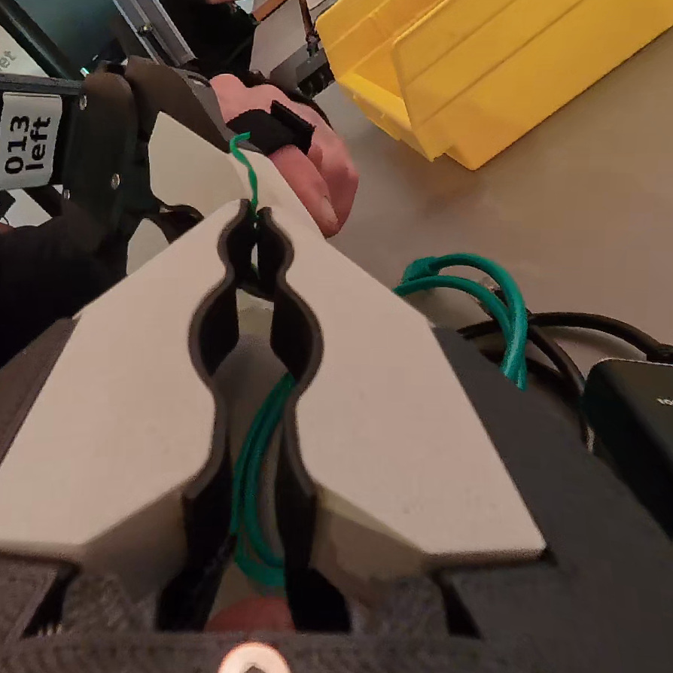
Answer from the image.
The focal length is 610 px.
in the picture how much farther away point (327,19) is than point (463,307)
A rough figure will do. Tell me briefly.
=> Roughly 178 millimeters.
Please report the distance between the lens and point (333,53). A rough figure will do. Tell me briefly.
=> Looks like 506 millimeters.
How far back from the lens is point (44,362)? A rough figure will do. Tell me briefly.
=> 83 millimeters, roughly.
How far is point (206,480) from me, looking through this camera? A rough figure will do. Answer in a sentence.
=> It's 72 millimeters away.
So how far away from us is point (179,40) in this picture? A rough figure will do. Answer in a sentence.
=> I'd say 1747 millimeters.
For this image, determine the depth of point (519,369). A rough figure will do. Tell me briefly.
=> 232 millimeters or so.
